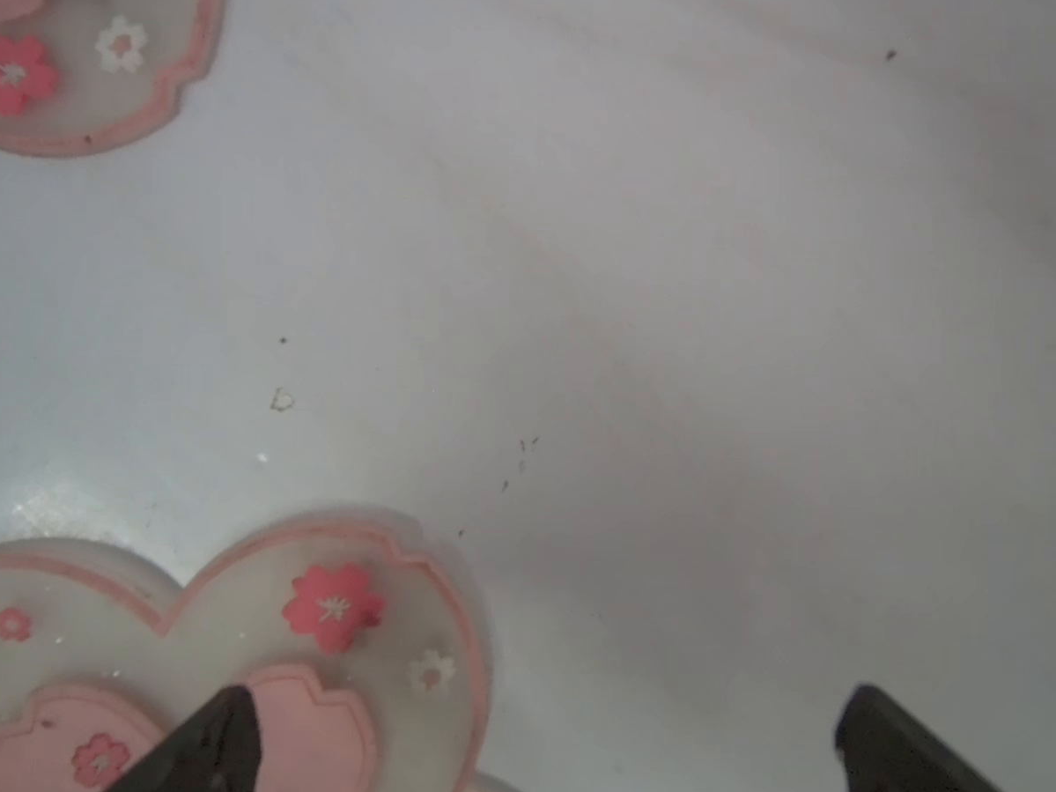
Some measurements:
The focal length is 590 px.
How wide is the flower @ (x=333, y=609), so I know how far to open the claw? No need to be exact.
Close to 2 centimetres.
